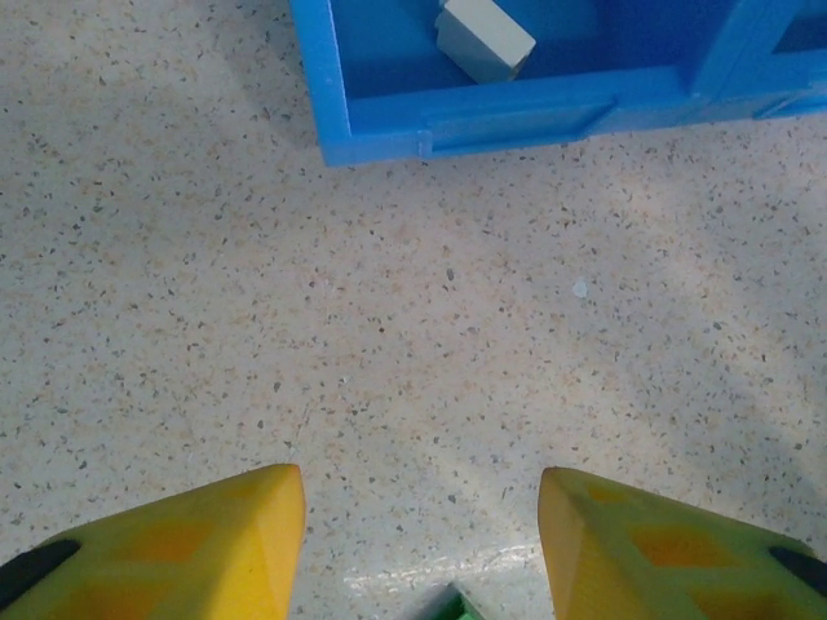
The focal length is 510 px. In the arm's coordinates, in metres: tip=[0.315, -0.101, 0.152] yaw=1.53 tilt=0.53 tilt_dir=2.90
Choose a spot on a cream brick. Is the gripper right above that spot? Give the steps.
Cream brick: at (485, 38)
Spot straight below the gripper: (386, 398)
Error right in the image ≈ 0.039 m
Error up in the image ≈ 0.151 m
Image right, in the arm's axes = (cos(yaw), sin(yaw)) = (cos(1.53), sin(1.53)) = (0.041, 0.999)
Image up, in the arm's axes = (-sin(yaw), cos(yaw)) = (-0.999, 0.041)
Move = error right × image right + error up × image up = 0.039 × (0.041, 0.999) + 0.151 × (-0.999, 0.041) = (-0.149, 0.045) m
New position = tip + move = (0.315, -0.101) + (-0.149, 0.045) = (0.166, -0.056) m
Distance to move = √((-0.149)² + 0.045²) = 0.156 m
Lined up (within 0.02 m)? 0.156 ≥ 0.02, so no
